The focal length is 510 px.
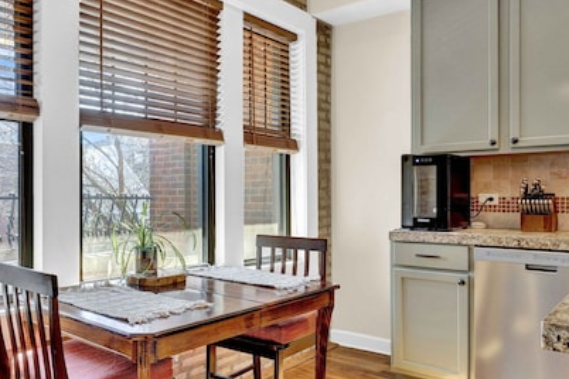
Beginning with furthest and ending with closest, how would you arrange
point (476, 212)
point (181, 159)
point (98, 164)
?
point (476, 212) → point (181, 159) → point (98, 164)

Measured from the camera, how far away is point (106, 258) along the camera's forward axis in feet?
8.57

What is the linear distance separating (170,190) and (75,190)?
79cm

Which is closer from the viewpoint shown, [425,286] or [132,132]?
[132,132]

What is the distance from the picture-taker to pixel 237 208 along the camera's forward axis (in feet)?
11.1

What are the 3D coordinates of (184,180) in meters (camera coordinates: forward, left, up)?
(3.14, 0.63, 0.06)

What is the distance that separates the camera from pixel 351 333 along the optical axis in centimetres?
419

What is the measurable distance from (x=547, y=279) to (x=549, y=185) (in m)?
0.84

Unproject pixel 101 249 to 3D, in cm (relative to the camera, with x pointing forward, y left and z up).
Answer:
(258, 96, -32)

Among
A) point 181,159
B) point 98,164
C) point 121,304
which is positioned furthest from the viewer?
point 181,159

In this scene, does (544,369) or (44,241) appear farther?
(544,369)

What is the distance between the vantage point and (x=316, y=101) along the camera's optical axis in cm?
409

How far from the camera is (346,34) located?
4293 mm

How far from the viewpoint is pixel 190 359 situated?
2.95 m

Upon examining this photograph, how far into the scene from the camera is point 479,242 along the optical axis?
121 inches

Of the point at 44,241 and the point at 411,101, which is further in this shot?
the point at 411,101

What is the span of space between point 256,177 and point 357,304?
1340 millimetres

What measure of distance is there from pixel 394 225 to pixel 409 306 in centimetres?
86

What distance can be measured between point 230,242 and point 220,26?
4.58 ft

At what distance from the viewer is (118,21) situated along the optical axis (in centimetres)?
261

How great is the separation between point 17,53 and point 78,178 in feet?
2.06

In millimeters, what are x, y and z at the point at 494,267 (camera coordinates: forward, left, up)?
(3025, -1154, -440)

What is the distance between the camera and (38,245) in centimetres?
220
